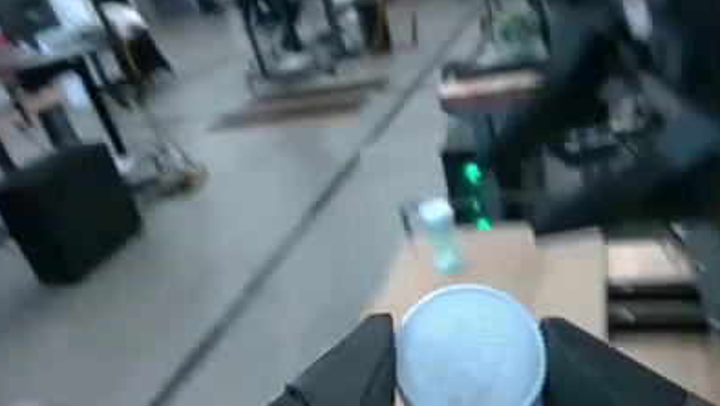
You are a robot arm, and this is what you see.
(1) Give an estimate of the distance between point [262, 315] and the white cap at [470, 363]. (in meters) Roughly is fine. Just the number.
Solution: 2.4
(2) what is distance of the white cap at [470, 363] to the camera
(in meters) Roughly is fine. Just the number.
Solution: 0.1
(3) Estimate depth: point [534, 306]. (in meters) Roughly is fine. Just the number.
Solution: 0.5
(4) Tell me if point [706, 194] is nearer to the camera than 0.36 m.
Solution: Yes
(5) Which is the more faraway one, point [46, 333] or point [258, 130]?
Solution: point [258, 130]
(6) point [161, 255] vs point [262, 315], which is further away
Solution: point [161, 255]
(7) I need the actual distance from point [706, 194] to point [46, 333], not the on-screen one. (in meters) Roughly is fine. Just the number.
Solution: 2.9
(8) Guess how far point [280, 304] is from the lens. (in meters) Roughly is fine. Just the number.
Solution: 2.4
